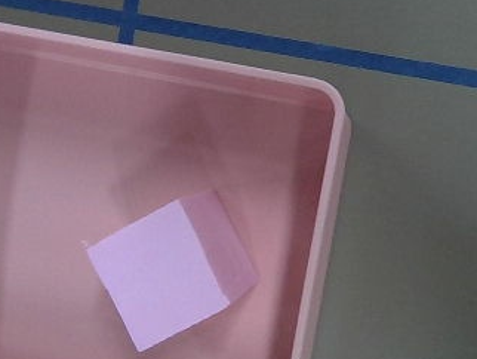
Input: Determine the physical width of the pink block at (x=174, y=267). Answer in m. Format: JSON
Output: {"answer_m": 0.080}
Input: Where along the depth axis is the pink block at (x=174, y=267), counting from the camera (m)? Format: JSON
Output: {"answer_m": 0.368}
